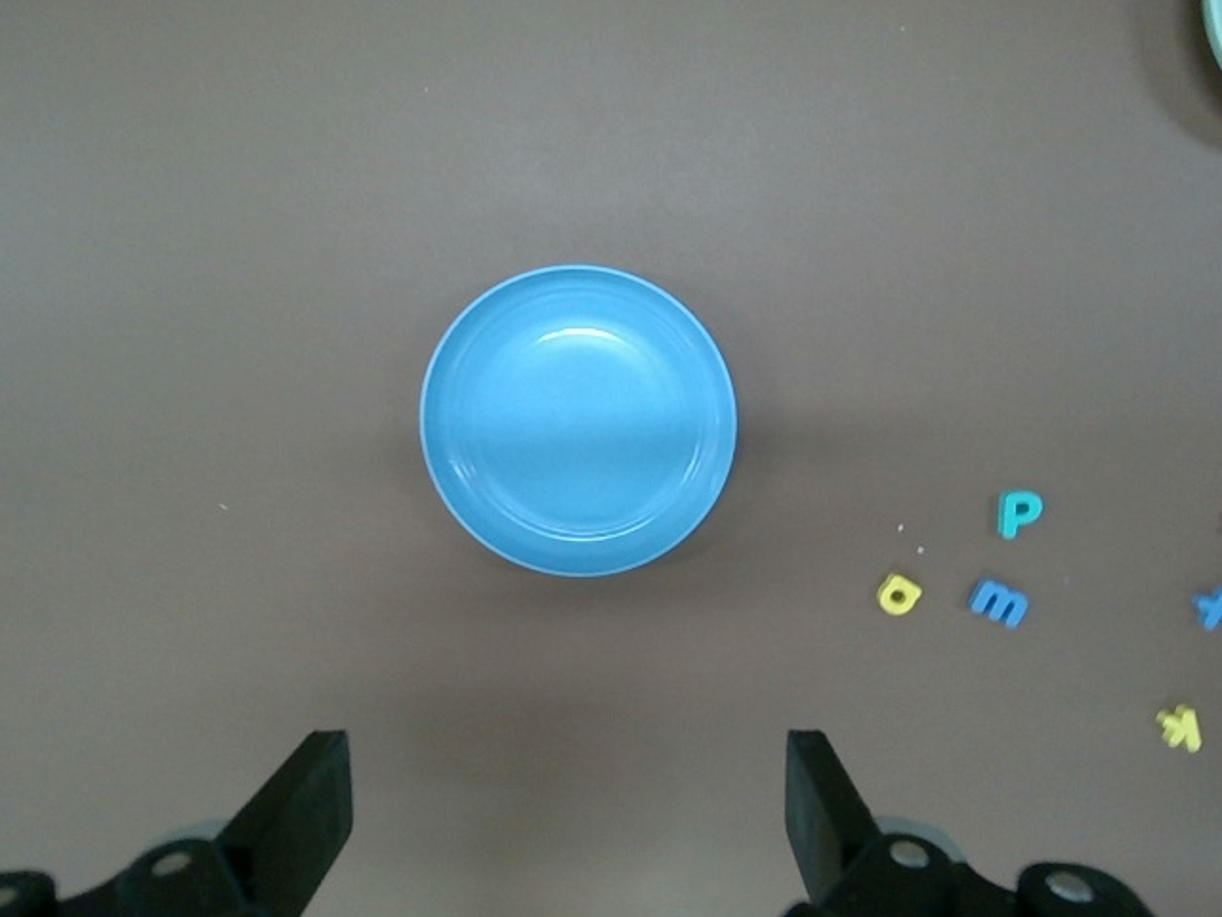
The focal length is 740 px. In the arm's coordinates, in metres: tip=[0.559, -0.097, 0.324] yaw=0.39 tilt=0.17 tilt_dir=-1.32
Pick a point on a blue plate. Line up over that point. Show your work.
Blue plate: at (577, 423)
Spot straight below the gripper: (611, 433)
Error right in the image ≈ -0.022 m
Error up in the image ≈ 0.007 m
Image right, in the arm's axes = (cos(yaw), sin(yaw)) = (cos(0.39), sin(0.39)) = (0.925, 0.380)
Image up, in the arm's axes = (-sin(yaw), cos(yaw)) = (-0.380, 0.925)
Move = error right * image right + error up * image up = -0.022 * (0.925, 0.380) + 0.007 * (-0.380, 0.925) = (-0.023, -0.002) m
New position = tip + move = (0.559, -0.097) + (-0.023, -0.002) = (0.536, -0.099) m
Length of the move = sqrt((-0.023)^2 + (-0.002)^2) = 0.023 m
Lined up before the move (within 0.02 m)? 0.023 >= 0.02, so no
